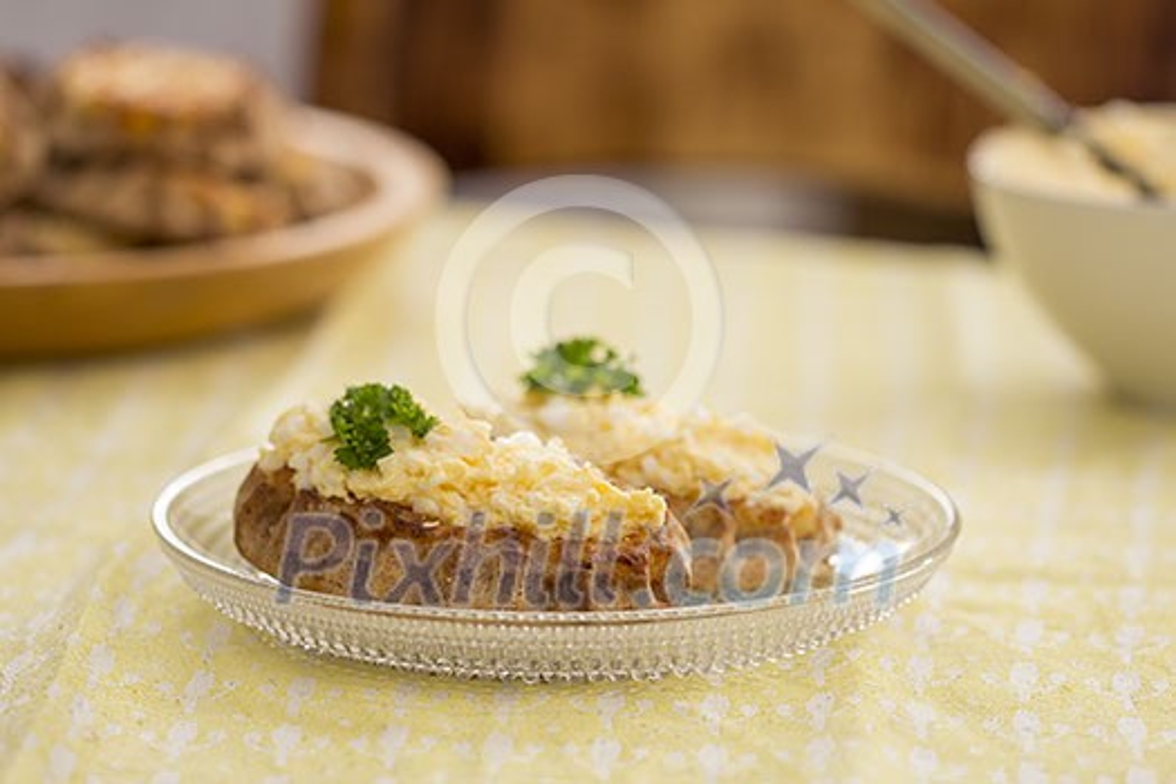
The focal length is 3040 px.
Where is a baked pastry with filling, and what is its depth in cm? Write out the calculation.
Position in the image: (446, 516)
Endpoints: (245, 480), (684, 556)
Span in pixels = √((684 − 245)² + (556 − 480)²) = 446 px
Real span ≈ 9.3 cm
Distance from the camera = focal length × real span ÷ span in pixels = 3040 × 9.3 ÷ 446 = 63.4 cm
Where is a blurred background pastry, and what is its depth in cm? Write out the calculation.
Position in the image: (162, 108)
Endpoints: (48, 95), (281, 122)
Span in pixels = √((281 − 48)² + (122 − 95)²) = 235 px
Real span ≈ 7.6 cm
Distance from the camera = focal length × real span ÷ span in pixels = 3040 × 7.6 ÷ 235 = 98.3 cm
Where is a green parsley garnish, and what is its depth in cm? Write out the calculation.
Position in the image: (581, 370)
Endpoints: (525, 372), (639, 379)
Span in pixels = √((639 − 525)² + (379 − 372)²) = 114 px
Real span ≈ 2.6 cm
Distance from the camera = focal length × real span ÷ span in pixels = 3040 × 2.6 ÷ 114 = 69.3 cm
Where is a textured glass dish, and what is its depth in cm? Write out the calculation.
Position in the image: (576, 641)
Endpoints: (200, 594), (926, 581)
Span in pixels = √((926 − 200)² + (594 − 581)²) = 726 px
Real span ≈ 15.1 cm
Distance from the camera = focal length × real span ÷ span in pixels = 3040 × 15.1 ÷ 726 = 63.2 cm
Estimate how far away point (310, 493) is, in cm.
64.1
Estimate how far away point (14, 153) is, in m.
0.959
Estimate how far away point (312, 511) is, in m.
0.637
